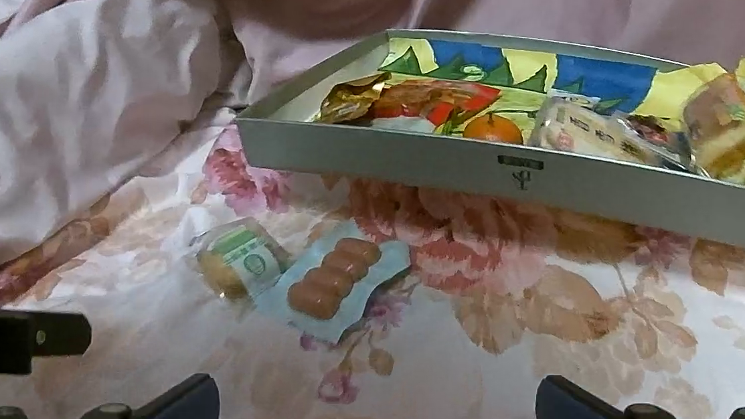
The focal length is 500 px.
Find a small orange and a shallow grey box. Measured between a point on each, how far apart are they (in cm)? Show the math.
Small orange: at (492, 128), depth ≈ 26.2 cm
Shallow grey box: at (685, 203), depth ≈ 20.5 cm
Difference across the image ≈ 9.7 cm
Depth difference = 26.2 - 20.5 = 5.7 cm
Straight-line distance = √(difference across the image² + depth difference²) = √(9.7² + 5.7²) = 11.3 cm
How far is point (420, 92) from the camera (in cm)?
31.9
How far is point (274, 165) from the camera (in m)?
0.307
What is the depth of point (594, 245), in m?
0.279
